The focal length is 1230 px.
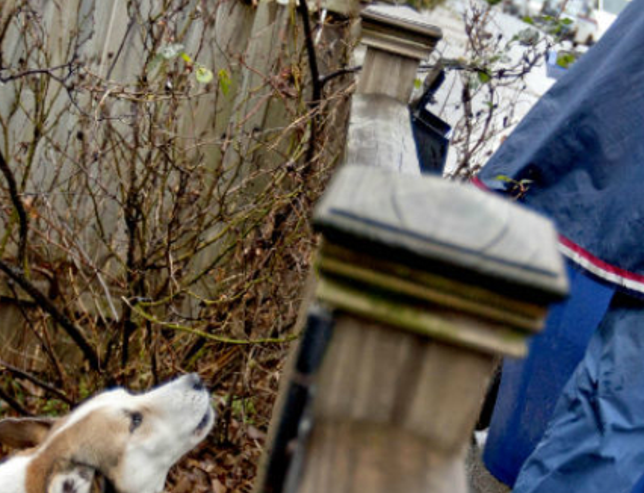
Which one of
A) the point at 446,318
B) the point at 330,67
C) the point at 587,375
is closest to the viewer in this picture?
the point at 446,318

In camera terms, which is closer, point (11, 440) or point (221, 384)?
point (11, 440)

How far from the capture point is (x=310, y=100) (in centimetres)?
481

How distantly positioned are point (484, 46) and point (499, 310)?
3887 mm

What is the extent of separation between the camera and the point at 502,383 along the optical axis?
508 cm

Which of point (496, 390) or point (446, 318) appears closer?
point (446, 318)

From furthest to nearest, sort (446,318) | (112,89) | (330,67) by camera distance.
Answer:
(330,67)
(112,89)
(446,318)

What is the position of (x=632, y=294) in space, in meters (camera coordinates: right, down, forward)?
(0.87, 0.13, 3.45)

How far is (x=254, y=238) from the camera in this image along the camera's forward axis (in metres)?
4.77

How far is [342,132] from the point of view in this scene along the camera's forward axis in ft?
15.4

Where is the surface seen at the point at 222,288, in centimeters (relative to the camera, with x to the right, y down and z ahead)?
(-42, 18, 519)

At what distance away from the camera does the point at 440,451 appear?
1252 mm

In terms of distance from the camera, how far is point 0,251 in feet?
17.5

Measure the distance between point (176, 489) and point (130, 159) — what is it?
4.56 ft

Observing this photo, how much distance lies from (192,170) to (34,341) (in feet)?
5.59

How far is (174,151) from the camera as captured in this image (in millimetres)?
4581

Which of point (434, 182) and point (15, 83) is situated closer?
point (434, 182)

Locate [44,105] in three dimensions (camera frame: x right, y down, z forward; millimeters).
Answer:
(-1197, -606, 5334)

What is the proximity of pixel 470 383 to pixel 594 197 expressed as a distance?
2470 millimetres

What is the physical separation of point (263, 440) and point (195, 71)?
66.1 inches

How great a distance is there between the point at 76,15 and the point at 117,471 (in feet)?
9.87

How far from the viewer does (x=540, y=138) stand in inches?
145

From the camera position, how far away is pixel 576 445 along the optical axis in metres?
3.41
